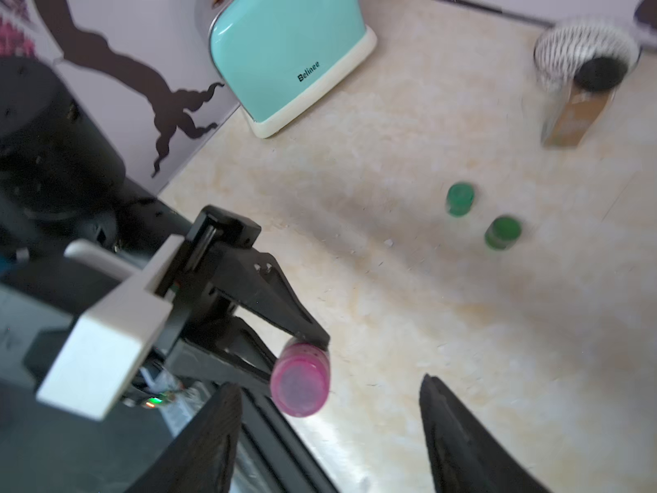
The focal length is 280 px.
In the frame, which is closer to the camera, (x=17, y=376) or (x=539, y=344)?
(x=17, y=376)

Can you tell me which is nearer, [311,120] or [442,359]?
[442,359]

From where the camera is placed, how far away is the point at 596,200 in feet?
1.154

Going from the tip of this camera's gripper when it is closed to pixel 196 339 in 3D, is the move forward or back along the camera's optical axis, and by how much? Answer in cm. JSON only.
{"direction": "forward", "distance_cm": 6.5}

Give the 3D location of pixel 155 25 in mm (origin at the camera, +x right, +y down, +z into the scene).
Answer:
(-308, -367, 480)

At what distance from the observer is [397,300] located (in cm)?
37.8

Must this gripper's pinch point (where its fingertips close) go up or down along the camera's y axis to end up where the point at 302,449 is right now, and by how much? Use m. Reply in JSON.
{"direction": "down", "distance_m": 0.188}

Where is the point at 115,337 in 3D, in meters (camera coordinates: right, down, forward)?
(-0.065, 0.026, 0.086)

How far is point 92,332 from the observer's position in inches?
3.29

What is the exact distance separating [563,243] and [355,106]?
14.88 inches

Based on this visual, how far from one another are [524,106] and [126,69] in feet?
2.216

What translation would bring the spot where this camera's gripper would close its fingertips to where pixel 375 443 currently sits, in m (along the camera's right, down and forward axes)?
(0.055, 0.168, 0.235)

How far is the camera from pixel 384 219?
420 millimetres

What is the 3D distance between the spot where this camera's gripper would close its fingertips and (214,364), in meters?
0.092

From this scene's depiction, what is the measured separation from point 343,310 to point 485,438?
327 mm

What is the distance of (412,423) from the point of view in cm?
32.9

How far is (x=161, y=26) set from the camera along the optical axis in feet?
1.599

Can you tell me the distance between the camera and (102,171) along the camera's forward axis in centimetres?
15.9

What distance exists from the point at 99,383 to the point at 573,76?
0.474 metres

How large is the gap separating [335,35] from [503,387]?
0.529m

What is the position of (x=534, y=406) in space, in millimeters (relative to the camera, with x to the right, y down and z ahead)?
(223, 161, 304)

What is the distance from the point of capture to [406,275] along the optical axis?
0.385 meters

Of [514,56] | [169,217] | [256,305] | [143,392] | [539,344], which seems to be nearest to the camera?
[256,305]

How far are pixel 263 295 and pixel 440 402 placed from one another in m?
0.104

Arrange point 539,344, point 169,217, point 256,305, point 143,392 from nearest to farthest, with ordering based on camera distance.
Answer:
point 256,305 → point 169,217 → point 539,344 → point 143,392

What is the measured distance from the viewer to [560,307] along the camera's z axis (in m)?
0.326

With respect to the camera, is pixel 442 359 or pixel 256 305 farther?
pixel 442 359
